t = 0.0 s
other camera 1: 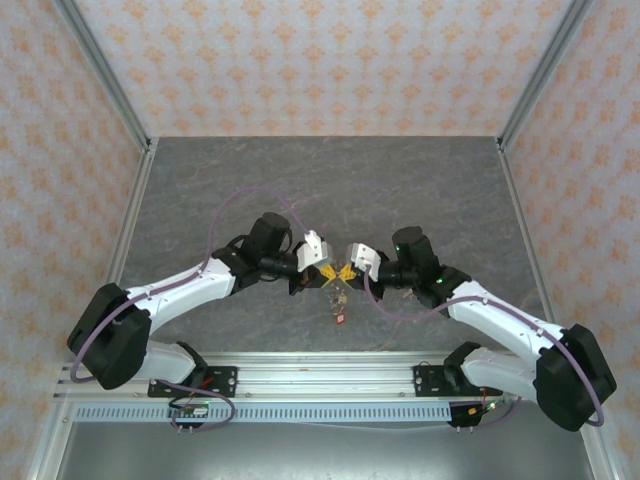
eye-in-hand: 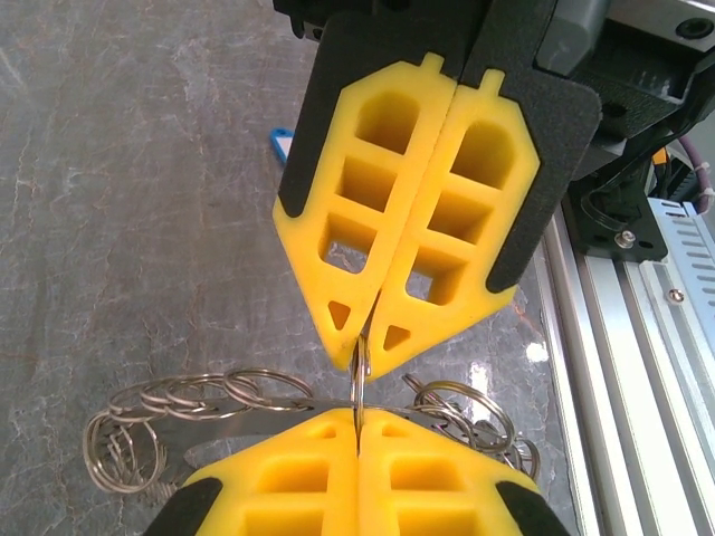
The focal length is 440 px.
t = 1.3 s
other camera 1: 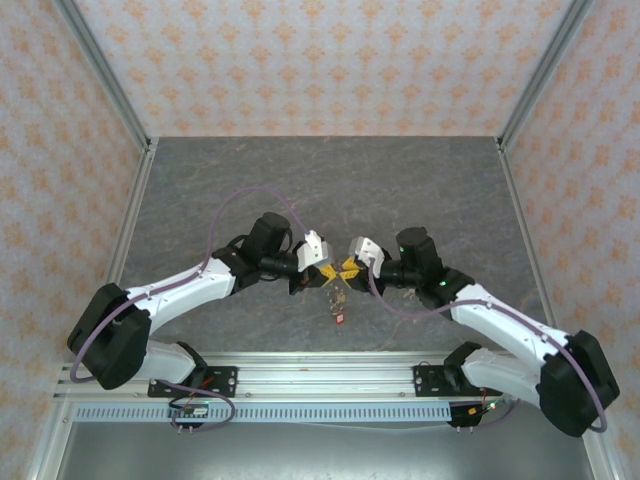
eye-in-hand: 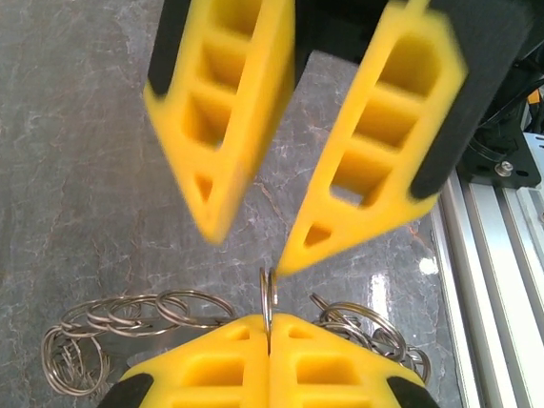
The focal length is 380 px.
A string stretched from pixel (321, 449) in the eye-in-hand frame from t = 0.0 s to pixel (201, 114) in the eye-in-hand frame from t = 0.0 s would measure 13.7 inches.
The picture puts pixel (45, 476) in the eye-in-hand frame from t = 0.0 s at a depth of 8.0 inches.
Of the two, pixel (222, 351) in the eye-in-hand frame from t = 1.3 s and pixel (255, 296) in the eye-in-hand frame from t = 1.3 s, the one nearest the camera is pixel (222, 351) in the eye-in-hand frame from t = 1.3 s.
